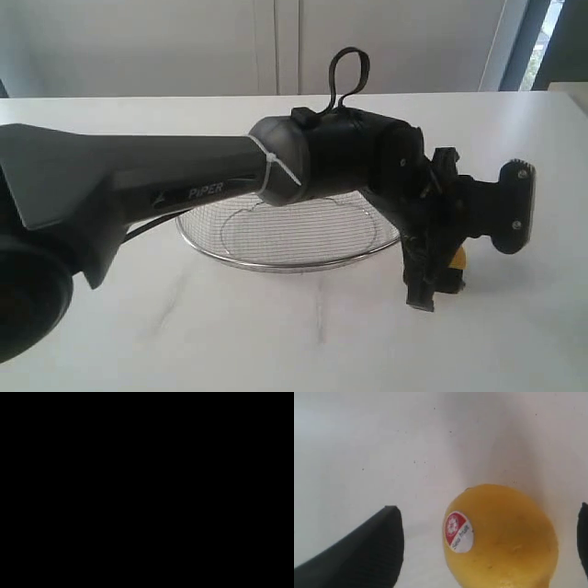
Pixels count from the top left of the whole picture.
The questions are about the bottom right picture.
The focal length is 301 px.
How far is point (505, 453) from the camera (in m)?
0.19
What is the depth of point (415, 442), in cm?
23.0
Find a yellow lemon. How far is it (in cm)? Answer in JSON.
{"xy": [503, 542], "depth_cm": 13.2}
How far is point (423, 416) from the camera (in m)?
0.23
